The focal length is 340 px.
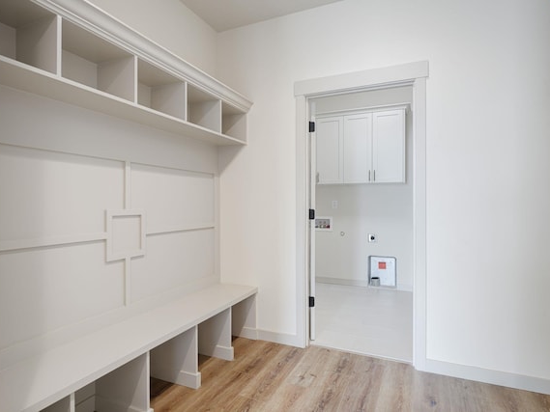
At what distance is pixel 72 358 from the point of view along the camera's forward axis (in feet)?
5.02

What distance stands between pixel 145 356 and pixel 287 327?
134 cm

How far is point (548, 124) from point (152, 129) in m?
2.45

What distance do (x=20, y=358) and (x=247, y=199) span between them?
6.13 feet

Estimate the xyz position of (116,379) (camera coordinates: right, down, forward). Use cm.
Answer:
(-85, 93, 182)

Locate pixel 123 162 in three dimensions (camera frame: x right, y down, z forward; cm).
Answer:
(-91, -26, 203)

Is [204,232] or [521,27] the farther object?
[204,232]

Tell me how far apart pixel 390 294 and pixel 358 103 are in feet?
8.13

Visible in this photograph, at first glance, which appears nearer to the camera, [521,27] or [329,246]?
[521,27]

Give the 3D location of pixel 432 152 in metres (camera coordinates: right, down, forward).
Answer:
(1.07, -0.36, 2.39)

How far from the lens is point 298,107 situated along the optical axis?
9.09ft

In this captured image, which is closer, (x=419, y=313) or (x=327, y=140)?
(x=419, y=313)

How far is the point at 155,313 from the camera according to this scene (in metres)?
2.16

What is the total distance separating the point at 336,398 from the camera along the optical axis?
6.67ft

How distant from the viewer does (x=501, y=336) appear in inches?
87.9

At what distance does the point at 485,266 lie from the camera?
227cm

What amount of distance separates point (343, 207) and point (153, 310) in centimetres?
318

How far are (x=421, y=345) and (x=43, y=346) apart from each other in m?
2.27

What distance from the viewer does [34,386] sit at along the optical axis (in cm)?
130

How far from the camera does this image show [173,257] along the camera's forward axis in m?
2.45

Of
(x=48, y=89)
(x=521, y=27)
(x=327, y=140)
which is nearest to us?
(x=48, y=89)

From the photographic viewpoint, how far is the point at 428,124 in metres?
2.40

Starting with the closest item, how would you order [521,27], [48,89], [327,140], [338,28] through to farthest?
1. [48,89]
2. [521,27]
3. [338,28]
4. [327,140]
